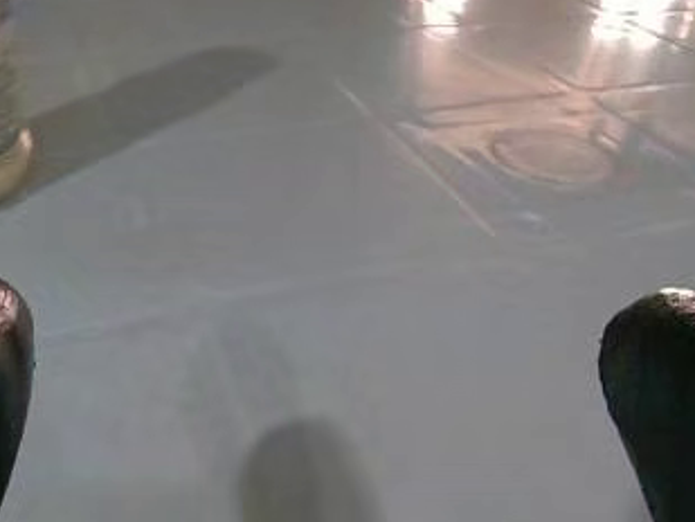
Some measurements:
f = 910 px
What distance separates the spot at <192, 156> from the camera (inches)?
12.5 in.

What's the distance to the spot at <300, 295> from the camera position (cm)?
24.7 cm.

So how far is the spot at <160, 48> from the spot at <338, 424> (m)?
0.264 m.

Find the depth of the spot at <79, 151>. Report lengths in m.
0.307 m.

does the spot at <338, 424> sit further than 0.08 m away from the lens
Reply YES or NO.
YES.

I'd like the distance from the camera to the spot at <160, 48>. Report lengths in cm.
41.4 cm.

